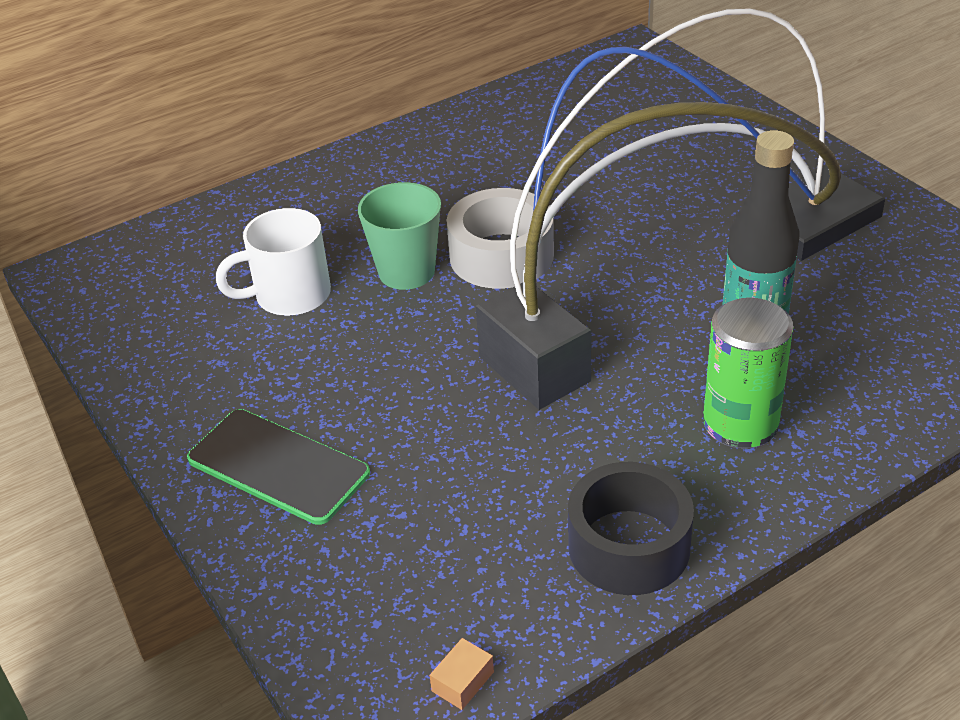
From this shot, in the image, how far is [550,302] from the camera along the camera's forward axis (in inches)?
46.06

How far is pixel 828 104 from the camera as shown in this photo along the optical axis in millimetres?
2853

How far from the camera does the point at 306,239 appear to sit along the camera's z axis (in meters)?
1.30

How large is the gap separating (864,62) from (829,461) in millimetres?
2127

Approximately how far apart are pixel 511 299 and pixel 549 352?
8.0 centimetres

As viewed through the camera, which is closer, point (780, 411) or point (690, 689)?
point (780, 411)

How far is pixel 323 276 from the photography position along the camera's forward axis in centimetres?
128.0

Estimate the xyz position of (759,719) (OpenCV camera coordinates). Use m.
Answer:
(0.375, 0.482, 1.713)

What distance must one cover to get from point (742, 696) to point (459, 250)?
0.82 metres

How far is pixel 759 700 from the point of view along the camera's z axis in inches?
68.29

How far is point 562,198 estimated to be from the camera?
3.908 ft

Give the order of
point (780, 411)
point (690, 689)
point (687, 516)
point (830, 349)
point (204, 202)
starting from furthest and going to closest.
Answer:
point (690, 689), point (204, 202), point (830, 349), point (780, 411), point (687, 516)

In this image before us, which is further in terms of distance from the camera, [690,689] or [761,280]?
[690,689]

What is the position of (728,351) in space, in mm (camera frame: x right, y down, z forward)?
(203, -7, 1044)

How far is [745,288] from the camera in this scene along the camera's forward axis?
1.12m

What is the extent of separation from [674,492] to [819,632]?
2.969 ft

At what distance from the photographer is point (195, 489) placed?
3.644 ft
